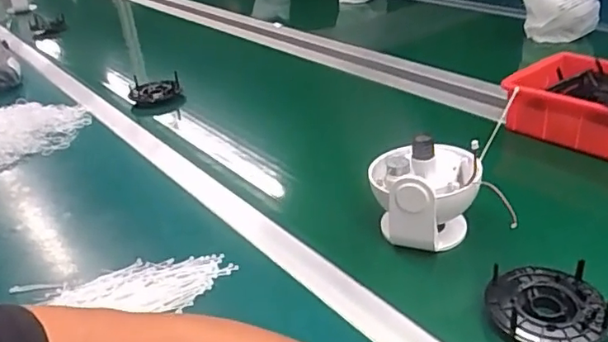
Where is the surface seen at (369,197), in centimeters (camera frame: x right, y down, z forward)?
(13.2, 5.4, 114.3)

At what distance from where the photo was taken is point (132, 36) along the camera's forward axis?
201.2 centimetres

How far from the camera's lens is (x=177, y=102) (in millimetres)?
1055

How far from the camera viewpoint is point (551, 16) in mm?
1167

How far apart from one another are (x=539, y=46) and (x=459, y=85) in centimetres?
33.7

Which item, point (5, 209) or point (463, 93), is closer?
point (5, 209)

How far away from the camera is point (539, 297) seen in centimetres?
52.0

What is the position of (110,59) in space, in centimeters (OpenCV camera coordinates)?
(-72.9, -41.9, 213.2)

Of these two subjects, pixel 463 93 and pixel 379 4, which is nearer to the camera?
pixel 463 93

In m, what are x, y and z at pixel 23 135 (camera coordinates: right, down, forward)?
(-0.471, -0.060, 0.952)

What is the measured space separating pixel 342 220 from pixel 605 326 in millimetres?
730

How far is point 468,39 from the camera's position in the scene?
1.63m

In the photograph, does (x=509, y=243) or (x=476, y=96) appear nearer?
(x=509, y=243)

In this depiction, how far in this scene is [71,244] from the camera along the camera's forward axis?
2.319ft

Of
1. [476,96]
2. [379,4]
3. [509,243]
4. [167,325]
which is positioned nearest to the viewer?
[167,325]

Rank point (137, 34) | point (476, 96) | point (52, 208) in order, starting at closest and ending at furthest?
point (52, 208) → point (476, 96) → point (137, 34)

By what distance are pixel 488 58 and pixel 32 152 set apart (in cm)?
135.5

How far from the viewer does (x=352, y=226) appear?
114.0cm

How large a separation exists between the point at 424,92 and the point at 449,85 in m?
0.05

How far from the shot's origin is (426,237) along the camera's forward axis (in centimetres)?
58.3

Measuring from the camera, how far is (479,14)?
1.56 meters

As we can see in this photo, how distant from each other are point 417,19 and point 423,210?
1.01m

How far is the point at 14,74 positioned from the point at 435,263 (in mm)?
938
